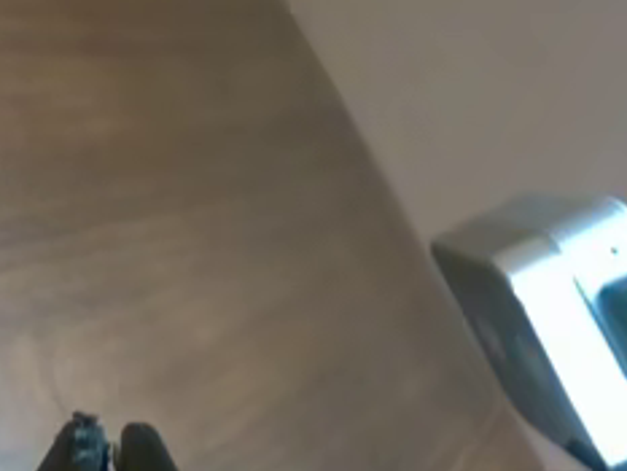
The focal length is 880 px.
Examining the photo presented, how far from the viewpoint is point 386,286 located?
751mm

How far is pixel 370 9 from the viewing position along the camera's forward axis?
81.6cm

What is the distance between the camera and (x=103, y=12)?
59.0 centimetres

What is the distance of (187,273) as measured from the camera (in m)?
0.546

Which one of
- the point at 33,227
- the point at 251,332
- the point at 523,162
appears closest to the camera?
the point at 33,227

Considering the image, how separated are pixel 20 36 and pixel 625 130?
1.602 feet

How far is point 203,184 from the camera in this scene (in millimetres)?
600

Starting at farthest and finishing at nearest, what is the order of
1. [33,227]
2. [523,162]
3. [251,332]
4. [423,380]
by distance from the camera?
[523,162], [423,380], [251,332], [33,227]

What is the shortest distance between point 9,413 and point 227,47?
1.313ft

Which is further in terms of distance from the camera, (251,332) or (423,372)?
(423,372)

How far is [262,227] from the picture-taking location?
638 millimetres

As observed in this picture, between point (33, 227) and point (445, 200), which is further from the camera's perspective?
point (445, 200)

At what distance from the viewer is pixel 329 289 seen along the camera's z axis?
67.8cm

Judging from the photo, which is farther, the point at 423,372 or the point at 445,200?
the point at 445,200

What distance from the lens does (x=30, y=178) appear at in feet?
1.533

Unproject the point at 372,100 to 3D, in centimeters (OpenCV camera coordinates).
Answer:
(5.1, -12.5, 83.3)

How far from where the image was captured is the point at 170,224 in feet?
1.814

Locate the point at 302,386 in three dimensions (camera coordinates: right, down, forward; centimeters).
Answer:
(-1.0, 9.8, 59.7)

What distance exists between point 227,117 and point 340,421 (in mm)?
233

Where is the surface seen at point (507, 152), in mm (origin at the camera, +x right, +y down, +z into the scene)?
(159, -73, 795)

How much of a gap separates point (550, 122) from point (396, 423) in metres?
0.286

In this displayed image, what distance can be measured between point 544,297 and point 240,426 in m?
0.401

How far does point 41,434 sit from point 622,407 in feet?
1.037
